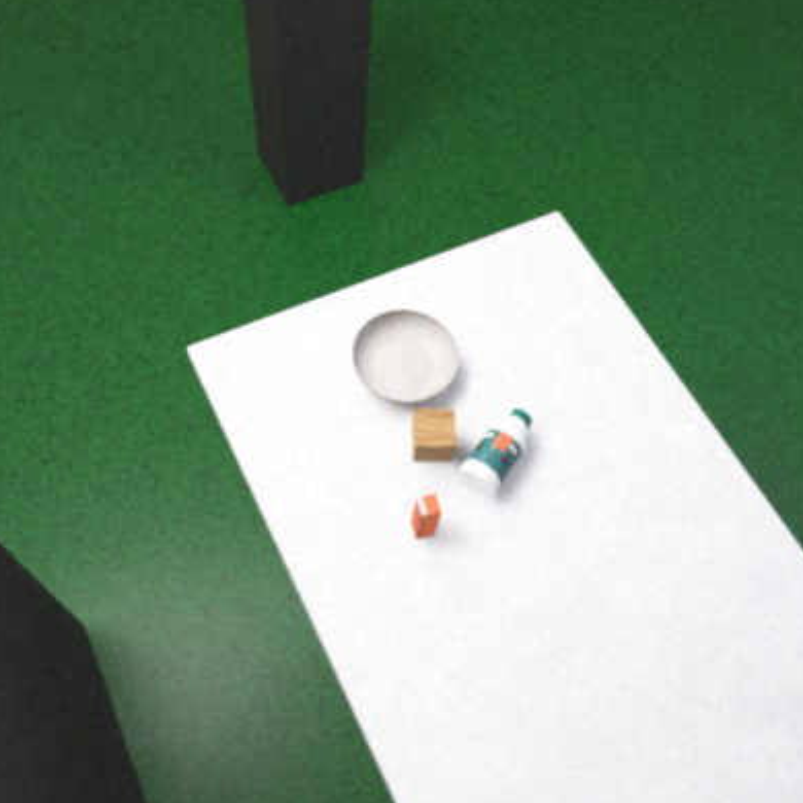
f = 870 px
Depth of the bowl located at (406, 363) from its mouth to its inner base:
3.3 centimetres
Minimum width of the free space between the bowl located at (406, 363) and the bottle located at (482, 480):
7.4 centimetres
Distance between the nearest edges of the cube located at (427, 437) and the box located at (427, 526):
7.2 centimetres
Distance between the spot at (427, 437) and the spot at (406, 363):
13.9 centimetres
